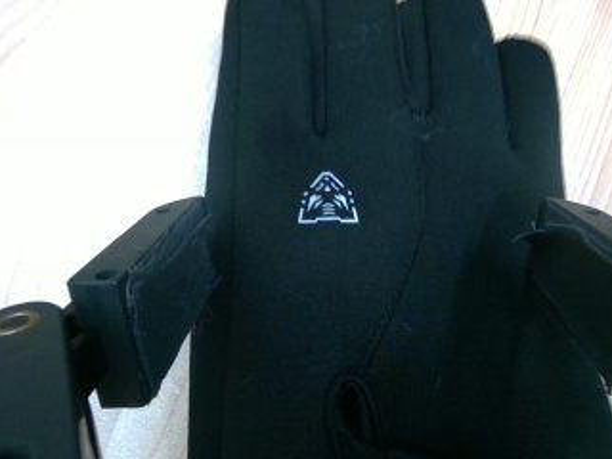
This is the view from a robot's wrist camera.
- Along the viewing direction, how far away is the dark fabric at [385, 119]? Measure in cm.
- ~12.9 cm
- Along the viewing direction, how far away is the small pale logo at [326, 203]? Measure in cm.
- ~11.6 cm
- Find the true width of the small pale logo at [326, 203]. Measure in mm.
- ~14 mm
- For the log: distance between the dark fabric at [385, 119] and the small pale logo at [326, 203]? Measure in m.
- ~0.035 m
